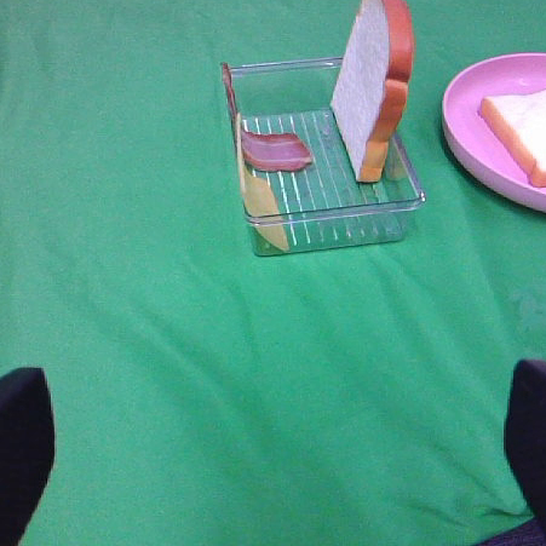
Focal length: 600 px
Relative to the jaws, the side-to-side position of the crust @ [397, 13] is 9.1 cm to the right.
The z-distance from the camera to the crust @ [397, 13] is 43.4 cm.
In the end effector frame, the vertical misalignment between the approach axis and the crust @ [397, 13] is 7.7 cm up.
